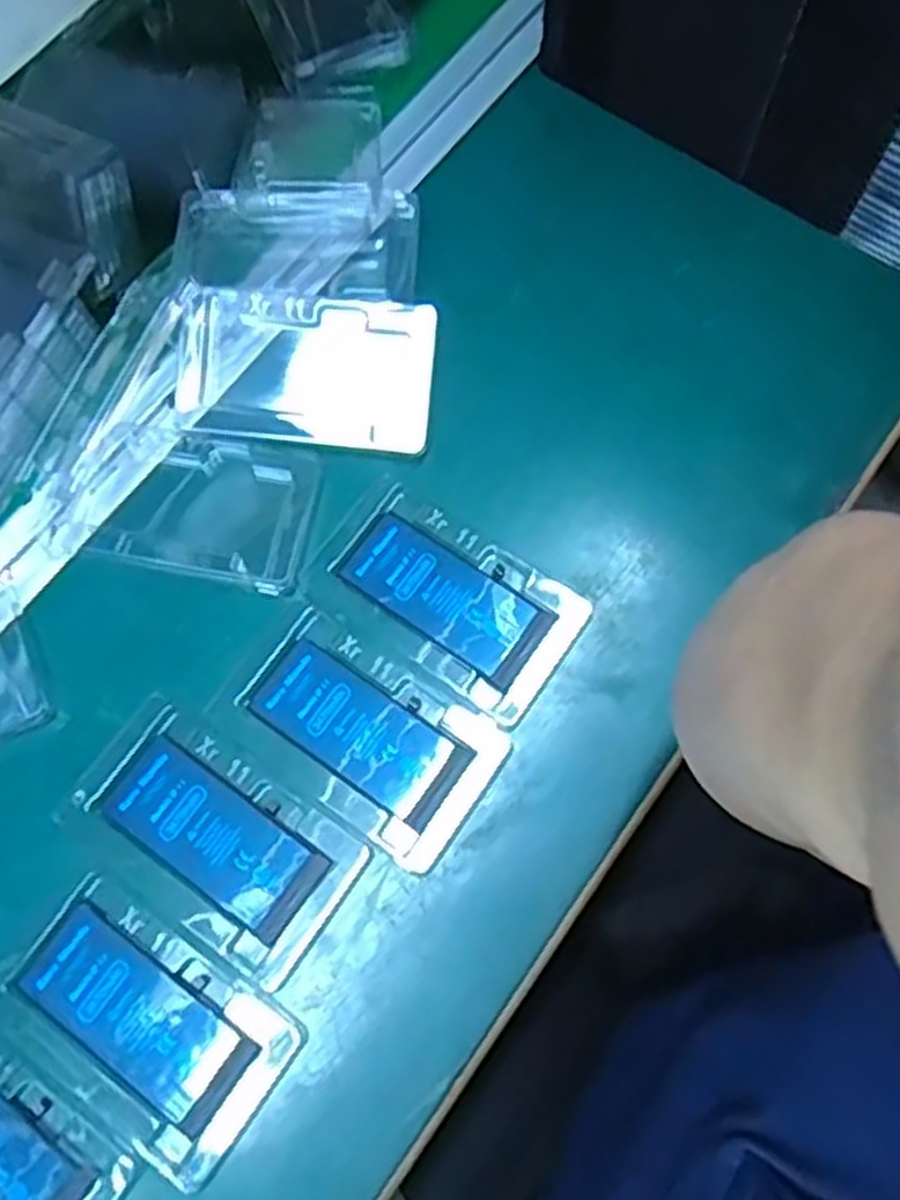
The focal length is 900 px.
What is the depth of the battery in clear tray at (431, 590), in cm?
44.2
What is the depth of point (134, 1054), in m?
0.378
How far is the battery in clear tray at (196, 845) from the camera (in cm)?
40.3
